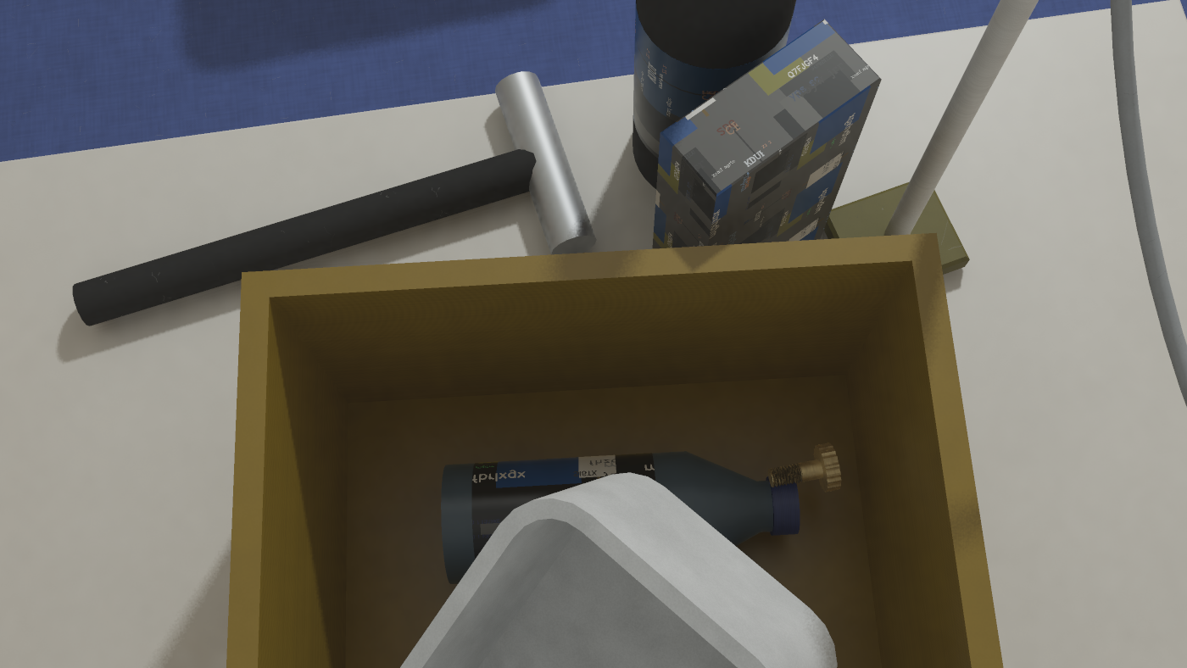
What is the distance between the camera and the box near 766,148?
21.0 in
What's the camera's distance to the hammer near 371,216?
28.0 in
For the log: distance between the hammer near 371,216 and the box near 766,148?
10.5 in
